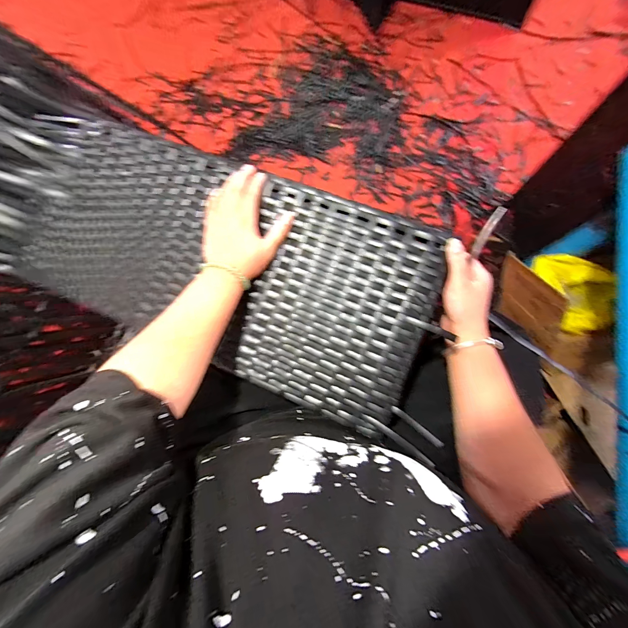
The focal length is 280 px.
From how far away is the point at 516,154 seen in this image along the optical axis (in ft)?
4.212

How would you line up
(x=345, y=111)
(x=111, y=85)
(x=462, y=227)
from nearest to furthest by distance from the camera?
(x=462, y=227)
(x=345, y=111)
(x=111, y=85)

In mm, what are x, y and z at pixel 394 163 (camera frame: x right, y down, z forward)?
(345, -642, 1188)

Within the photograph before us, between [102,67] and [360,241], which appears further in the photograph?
[102,67]

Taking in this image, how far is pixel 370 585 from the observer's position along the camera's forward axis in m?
0.167

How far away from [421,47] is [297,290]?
5.400 ft

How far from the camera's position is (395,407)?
0.368 meters

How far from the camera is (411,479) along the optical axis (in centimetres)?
25.4

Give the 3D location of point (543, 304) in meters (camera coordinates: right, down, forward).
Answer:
(0.576, -0.025, 0.707)

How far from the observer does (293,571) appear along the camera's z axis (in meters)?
0.164

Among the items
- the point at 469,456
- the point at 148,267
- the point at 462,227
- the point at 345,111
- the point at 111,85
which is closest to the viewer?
the point at 469,456

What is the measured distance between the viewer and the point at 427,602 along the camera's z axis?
0.183 m

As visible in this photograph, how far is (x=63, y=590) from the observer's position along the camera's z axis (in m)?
0.128

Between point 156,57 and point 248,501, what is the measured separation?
6.669 ft

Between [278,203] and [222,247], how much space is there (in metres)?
0.103

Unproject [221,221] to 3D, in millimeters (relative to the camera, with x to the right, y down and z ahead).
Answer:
(-129, -129, 391)

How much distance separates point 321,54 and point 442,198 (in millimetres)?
993

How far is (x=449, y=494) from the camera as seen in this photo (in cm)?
25.7

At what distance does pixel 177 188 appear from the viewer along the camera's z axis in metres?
0.429

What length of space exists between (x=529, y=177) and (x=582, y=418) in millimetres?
896

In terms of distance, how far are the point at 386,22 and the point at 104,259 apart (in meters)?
1.833

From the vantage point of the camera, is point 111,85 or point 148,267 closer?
point 148,267
